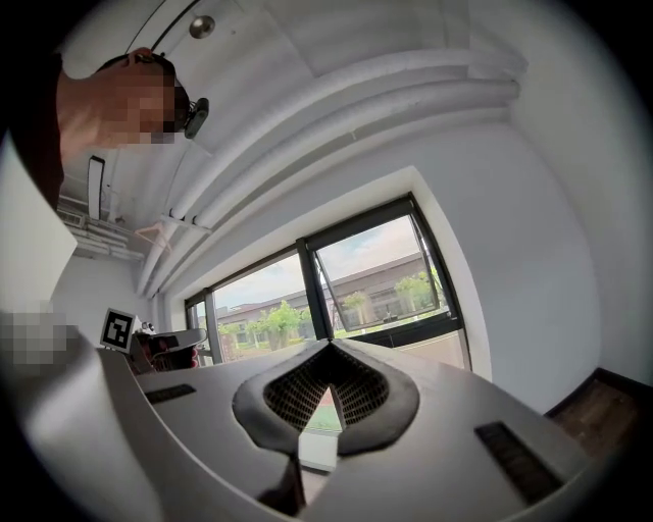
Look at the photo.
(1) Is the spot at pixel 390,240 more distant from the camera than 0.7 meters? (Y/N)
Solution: Y.
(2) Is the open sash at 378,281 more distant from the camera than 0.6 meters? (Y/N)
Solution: Y.
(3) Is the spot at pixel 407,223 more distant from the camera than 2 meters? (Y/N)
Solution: N.
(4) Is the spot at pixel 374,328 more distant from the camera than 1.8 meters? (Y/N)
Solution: N.
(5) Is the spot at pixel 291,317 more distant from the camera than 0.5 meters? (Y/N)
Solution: Y.
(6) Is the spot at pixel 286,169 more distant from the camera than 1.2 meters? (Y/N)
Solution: N.
